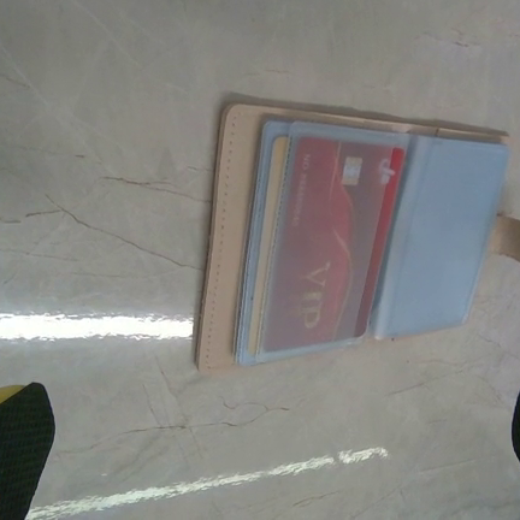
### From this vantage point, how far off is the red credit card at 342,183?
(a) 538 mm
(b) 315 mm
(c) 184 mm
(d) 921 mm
c

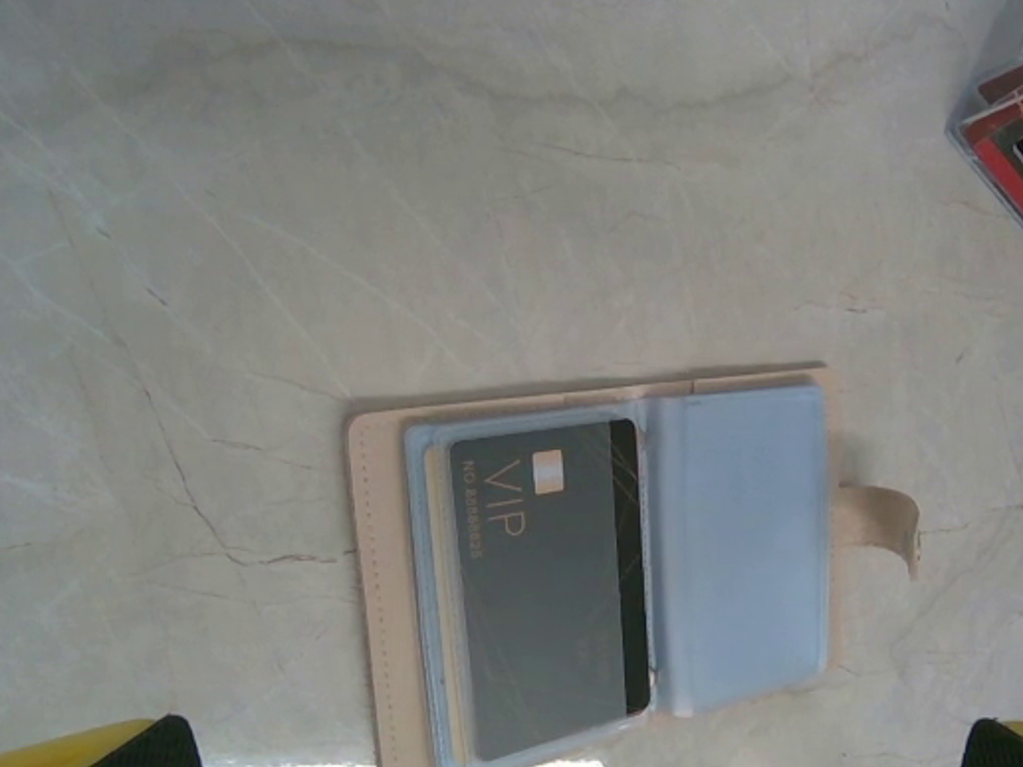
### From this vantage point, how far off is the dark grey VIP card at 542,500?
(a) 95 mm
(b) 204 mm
b

